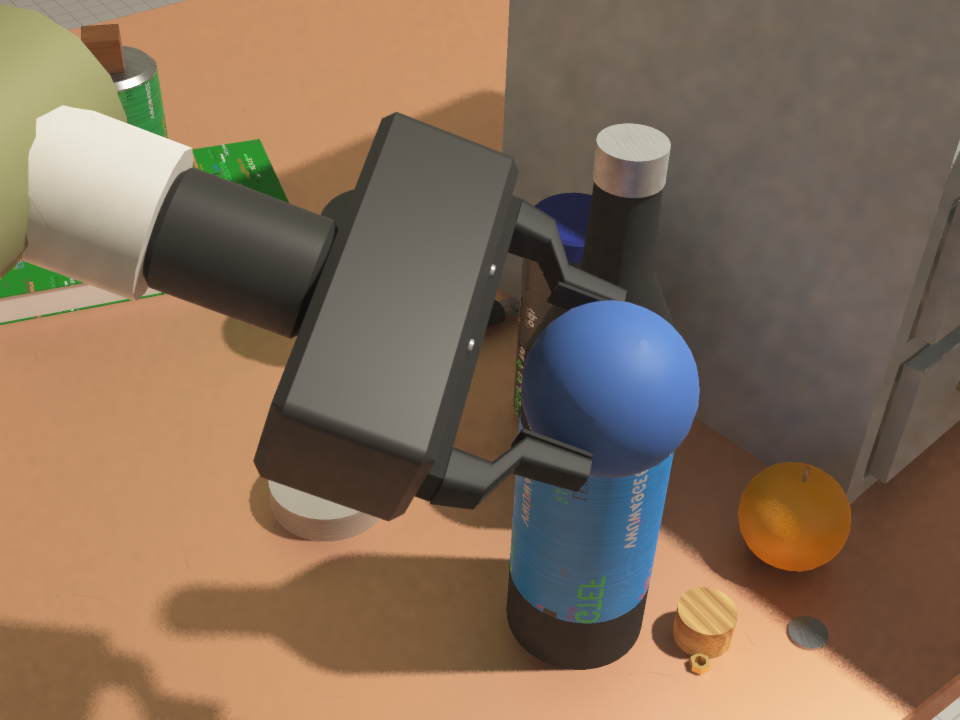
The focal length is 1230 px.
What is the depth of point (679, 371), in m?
0.43
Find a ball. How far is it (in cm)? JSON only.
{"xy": [612, 386], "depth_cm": 42.5}
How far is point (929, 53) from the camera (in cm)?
58.2
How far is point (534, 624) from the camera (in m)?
0.65
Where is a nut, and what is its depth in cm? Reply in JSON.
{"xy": [701, 659], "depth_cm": 66.8}
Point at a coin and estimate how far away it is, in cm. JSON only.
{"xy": [808, 632], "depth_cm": 68.5}
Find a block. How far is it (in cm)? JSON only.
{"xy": [105, 46], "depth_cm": 84.2}
